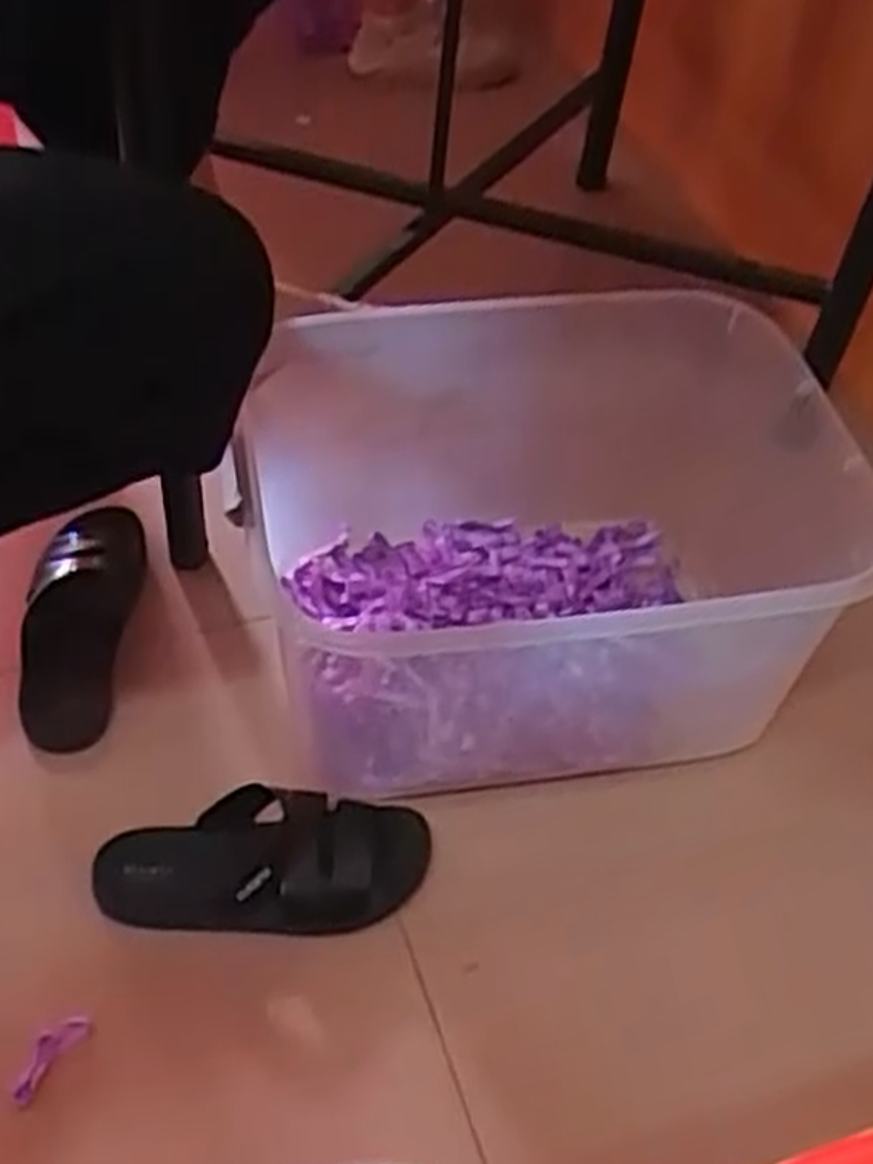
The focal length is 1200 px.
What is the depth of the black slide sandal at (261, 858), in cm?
92.3
